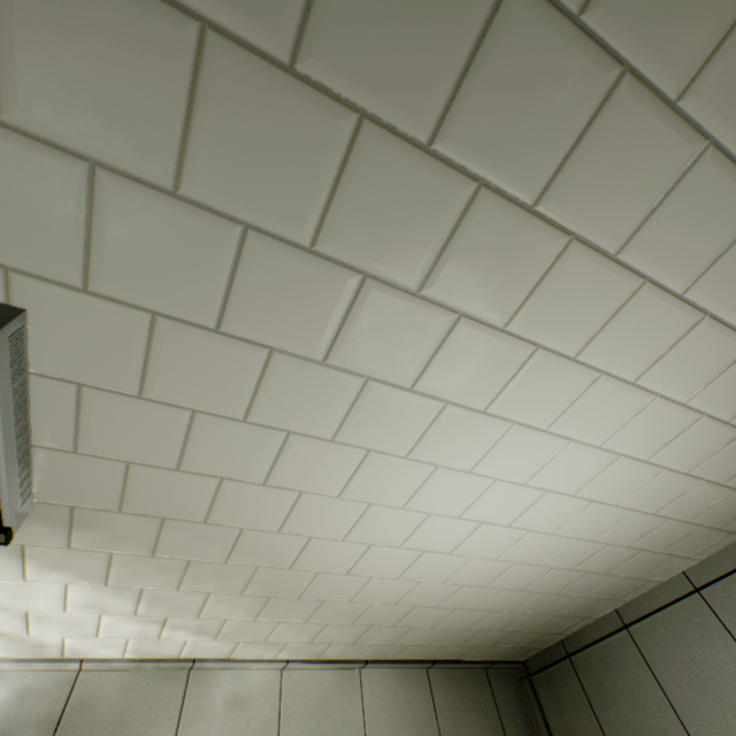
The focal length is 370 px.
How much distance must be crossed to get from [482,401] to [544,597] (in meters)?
1.65

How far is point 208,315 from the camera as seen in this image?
0.79m

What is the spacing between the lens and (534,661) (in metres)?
2.65

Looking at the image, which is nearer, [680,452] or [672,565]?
[680,452]

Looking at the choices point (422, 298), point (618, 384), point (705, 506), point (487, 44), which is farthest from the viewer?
point (705, 506)

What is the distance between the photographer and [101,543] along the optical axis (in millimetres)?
1229

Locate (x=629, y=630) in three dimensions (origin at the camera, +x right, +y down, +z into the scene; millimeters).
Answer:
(1551, 1558, 2182)

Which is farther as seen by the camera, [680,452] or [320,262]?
[680,452]

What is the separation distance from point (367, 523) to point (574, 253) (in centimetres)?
109

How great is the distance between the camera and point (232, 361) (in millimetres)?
868

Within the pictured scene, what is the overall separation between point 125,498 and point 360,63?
1.25 meters

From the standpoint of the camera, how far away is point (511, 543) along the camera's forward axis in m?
1.59

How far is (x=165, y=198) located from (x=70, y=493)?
3.06 feet

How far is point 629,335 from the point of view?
3.18ft

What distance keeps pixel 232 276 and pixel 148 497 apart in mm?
792

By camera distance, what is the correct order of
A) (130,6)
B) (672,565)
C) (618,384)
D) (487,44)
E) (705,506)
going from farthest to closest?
1. (672,565)
2. (705,506)
3. (618,384)
4. (487,44)
5. (130,6)

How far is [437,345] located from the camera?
91 centimetres

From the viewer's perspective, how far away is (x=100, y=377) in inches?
33.4

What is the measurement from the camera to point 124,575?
53.7 inches

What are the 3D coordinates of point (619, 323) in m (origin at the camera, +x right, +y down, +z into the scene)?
(0.64, -0.11, 0.94)

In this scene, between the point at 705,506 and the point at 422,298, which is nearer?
the point at 422,298

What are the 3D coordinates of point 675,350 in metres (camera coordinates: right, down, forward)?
(0.86, -0.05, 1.02)

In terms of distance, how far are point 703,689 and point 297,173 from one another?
290cm
